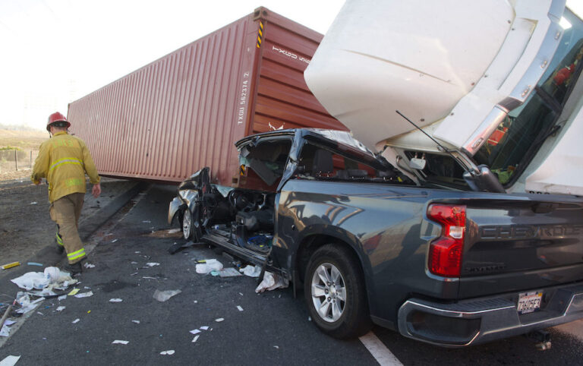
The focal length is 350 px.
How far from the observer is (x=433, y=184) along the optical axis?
356 cm

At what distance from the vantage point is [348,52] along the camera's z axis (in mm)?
3156

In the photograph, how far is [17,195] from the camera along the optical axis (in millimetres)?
10469

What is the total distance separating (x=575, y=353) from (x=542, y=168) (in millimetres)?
1433

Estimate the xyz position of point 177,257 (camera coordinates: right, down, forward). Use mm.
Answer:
(-1653, 1071, 5031)

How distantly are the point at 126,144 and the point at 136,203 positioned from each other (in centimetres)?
180

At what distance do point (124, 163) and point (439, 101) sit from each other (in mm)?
9821

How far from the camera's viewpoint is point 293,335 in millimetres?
2836

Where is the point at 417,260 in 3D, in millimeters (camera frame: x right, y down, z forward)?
(748, 456, 2059)

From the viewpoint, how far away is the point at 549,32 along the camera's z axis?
2.73 metres

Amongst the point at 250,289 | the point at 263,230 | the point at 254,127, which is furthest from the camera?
the point at 254,127

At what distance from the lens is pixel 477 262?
2037 mm

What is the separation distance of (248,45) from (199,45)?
7.05 ft

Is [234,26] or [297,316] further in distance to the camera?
[234,26]

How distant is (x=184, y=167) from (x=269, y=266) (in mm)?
4565

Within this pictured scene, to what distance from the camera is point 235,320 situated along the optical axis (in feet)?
10.0

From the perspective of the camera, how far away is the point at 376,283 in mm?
2299

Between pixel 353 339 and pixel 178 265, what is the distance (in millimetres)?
2792

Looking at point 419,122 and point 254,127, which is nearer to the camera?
point 419,122

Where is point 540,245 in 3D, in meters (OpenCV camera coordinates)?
(1.62, 0.41, 2.26)

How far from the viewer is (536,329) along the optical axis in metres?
2.16

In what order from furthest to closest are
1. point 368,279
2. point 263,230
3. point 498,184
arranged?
1. point 263,230
2. point 498,184
3. point 368,279

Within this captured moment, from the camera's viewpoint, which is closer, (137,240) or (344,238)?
(344,238)
